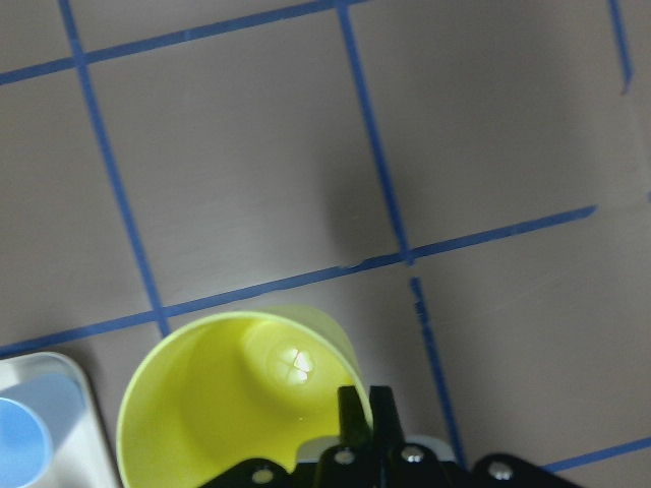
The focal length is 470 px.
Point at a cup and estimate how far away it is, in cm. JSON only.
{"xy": [238, 386], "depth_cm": 20.9}
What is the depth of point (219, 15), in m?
0.42
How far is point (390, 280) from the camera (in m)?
0.44
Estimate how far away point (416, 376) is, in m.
0.45
